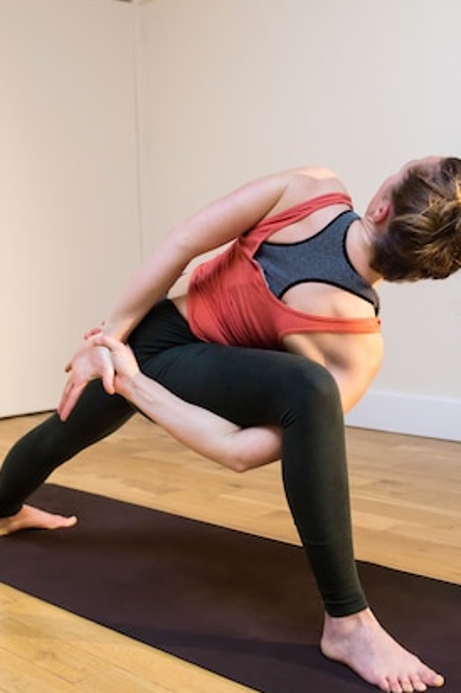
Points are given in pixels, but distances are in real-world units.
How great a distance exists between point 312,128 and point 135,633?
2.45 metres

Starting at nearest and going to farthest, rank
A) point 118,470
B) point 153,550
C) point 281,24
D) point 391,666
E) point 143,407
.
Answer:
point 391,666 < point 143,407 < point 153,550 < point 118,470 < point 281,24

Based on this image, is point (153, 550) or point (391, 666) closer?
point (391, 666)

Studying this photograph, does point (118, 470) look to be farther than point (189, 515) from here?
Yes

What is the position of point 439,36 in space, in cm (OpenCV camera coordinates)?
(70, -104, 334)

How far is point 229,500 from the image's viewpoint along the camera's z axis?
8.95ft

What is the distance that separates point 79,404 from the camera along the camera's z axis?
2083 mm

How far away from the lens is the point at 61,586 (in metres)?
2.07

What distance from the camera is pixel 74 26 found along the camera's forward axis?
4310 millimetres

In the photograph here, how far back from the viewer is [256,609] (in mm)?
1895

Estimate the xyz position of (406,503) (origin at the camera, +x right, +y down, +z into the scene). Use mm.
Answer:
(455, 406, 2632)

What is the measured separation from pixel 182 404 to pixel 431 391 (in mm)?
1855

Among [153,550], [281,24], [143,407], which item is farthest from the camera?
[281,24]

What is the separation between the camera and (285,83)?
12.8 ft

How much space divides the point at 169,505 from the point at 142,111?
2402 mm

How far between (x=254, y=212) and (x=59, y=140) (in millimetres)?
2687

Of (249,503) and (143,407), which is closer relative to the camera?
(143,407)

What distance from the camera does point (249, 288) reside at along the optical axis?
1.83m

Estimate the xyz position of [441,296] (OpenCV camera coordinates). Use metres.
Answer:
(0.72, -0.17, 3.45)

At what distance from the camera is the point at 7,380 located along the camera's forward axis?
13.9ft

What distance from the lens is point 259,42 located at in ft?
13.0

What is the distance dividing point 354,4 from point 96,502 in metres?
2.02

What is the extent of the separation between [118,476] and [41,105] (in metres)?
1.89
